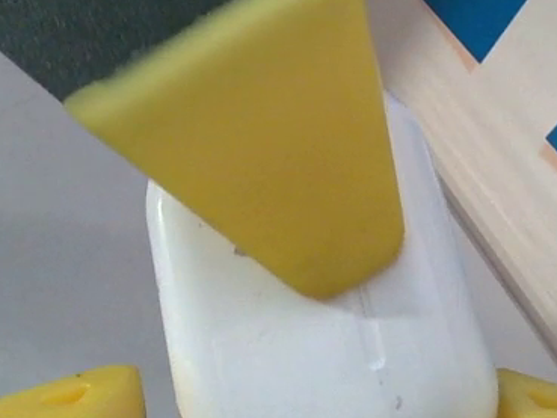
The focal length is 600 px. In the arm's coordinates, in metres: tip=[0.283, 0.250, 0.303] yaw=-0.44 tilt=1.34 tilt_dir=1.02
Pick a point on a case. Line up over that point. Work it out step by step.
Case: pixel (273, 337)
Spot straight below the gripper: (307, 396)
Gap right in the picture: about -0.013 m
Gap up in the picture: about -0.003 m
Picture right, in the arm's axes = (cos(yaw), sin(yaw)) = (cos(-0.44), sin(-0.44)) = (0.905, -0.426)
Picture up, in the arm's axes = (-sin(yaw), cos(yaw)) = (0.426, 0.905)
Move = gap right * picture right + gap up * picture up = -0.013 * (0.905, -0.426) + (-0.003) * (0.426, 0.905) = (-0.013, 0.003) m
Goal = tip + move = (0.283, 0.250) + (-0.013, 0.003) = (0.270, 0.253) m
Distance to move = sqrt((-0.013)^2 + 0.003^2) = 0.013 m
Lined up already (within 0.02 m)? 0.013 < 0.02, so yes
